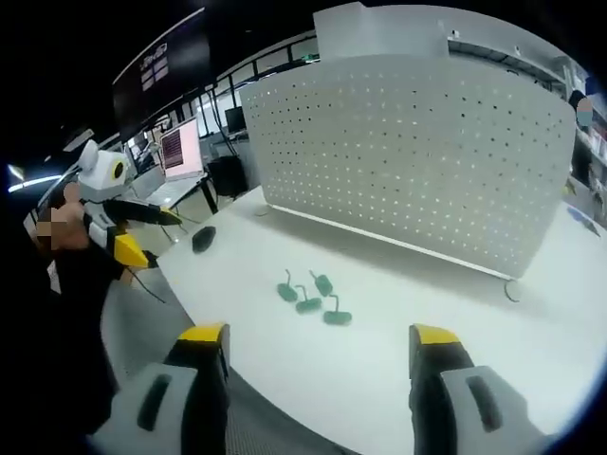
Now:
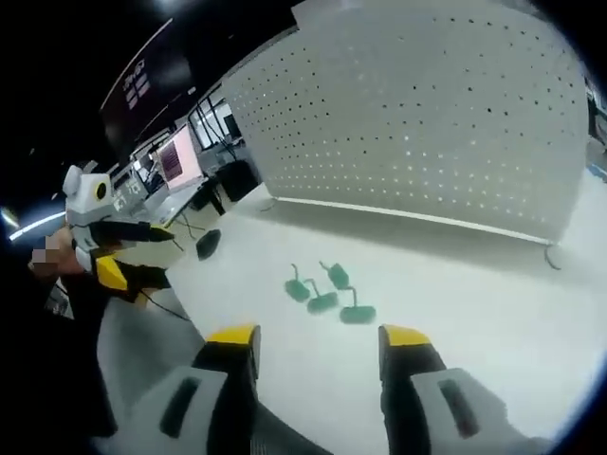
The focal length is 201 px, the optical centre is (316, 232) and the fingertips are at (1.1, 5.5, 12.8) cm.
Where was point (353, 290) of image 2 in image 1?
[336, 298]
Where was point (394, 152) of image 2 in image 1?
[385, 186]
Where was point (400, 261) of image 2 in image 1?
[377, 278]
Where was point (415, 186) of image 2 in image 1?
[398, 217]
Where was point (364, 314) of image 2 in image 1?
[343, 318]
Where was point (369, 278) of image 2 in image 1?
[351, 290]
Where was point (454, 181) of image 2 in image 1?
[432, 218]
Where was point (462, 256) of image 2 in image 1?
[430, 281]
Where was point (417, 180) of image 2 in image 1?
[401, 213]
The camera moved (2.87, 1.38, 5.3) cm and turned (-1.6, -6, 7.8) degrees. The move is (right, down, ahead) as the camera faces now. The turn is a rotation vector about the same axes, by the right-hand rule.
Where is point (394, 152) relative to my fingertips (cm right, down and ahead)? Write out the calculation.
Match in image 1: (385, 186)
Lens distortion: too large to triangulate
Depth ≈ 28.2 cm
Right of the camera ≈ 12.2 cm
Down from the camera ≈ -12.7 cm
From the fingertips = (right, down, depth) - fingertips = (12.2, -12.7, 28.2) - (1.1, 5.5, 12.8) = (11.1, -18.2, 15.4) cm
Between the fingers? no
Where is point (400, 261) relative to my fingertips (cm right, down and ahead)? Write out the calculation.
Match in image 1: (377, 278)
Lens distortion: small
Without the rotation = (377, 278) rotated by (1.6, 6, -7.8) degrees = (406, 263)
Disparity in x = 406 - 400 = 6 px, too small to triangulate
Depth ≈ 28.4 cm
Right of the camera ≈ 12.8 cm
Down from the camera ≈ 4.4 cm
From the fingertips = (right, down, depth) - fingertips = (12.8, 4.4, 28.4) - (1.1, 5.5, 12.8) = (11.7, -1.1, 15.6) cm
Between the fingers? no
